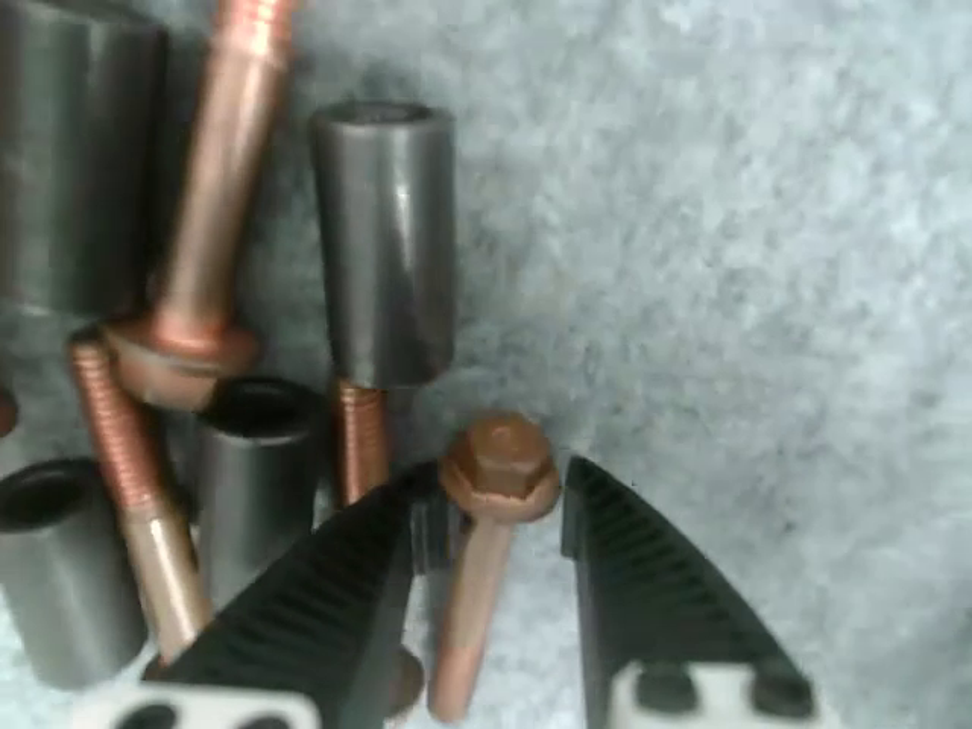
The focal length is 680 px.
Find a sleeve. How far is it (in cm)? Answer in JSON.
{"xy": [386, 242], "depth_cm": 8.5}
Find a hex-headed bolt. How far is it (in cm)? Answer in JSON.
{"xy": [497, 470], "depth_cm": 10.5}
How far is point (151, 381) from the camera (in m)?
0.089
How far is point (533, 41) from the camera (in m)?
0.092
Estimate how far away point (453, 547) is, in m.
0.123
